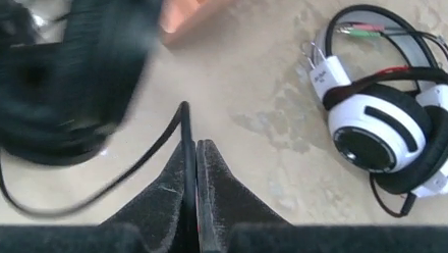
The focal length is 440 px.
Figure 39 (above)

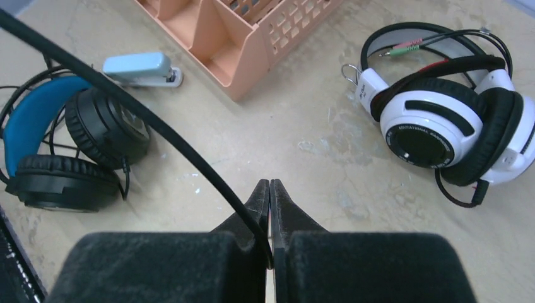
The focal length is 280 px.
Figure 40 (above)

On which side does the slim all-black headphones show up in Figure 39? left
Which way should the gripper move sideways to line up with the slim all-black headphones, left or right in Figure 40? left
